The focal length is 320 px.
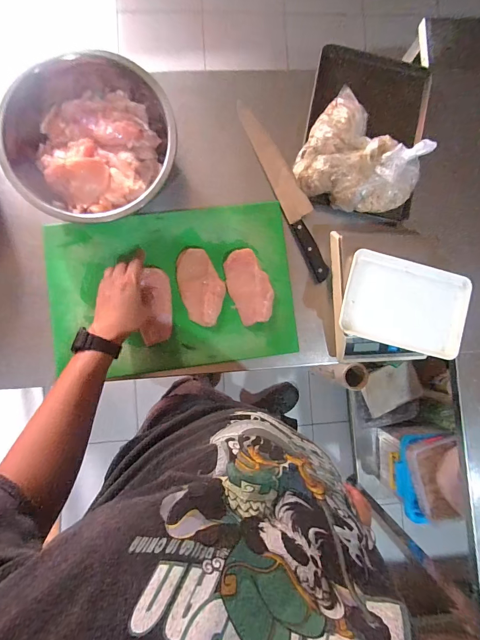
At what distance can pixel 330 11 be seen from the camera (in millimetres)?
1466

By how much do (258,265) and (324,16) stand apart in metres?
1.598

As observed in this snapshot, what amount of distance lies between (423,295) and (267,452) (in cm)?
41.3

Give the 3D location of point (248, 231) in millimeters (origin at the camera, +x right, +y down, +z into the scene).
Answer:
(17, -170, 615)

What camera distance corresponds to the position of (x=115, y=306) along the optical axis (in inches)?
19.63

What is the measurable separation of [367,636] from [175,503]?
16.0cm

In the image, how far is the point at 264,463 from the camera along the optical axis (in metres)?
0.337

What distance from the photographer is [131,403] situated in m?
1.365

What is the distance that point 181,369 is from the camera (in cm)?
61.0

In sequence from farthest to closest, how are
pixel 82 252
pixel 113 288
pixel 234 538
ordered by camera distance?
pixel 82 252 > pixel 113 288 > pixel 234 538

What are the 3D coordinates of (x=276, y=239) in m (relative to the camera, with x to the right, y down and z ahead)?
(0.071, -0.155, 0.618)

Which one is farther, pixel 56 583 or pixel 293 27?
pixel 293 27

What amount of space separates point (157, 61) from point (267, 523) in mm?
1866

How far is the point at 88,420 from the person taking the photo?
46.2cm

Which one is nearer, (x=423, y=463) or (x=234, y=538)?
(x=234, y=538)

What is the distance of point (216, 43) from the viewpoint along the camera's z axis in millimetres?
1489

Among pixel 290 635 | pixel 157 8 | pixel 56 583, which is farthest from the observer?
pixel 157 8

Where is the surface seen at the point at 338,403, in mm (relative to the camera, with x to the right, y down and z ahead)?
(437, 369, 1421)

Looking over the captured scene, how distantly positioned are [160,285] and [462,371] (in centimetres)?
69.3

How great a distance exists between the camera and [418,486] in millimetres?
1050

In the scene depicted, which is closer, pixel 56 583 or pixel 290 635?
pixel 56 583

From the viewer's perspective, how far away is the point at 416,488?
1053mm

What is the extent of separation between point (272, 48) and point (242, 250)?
1.464 metres
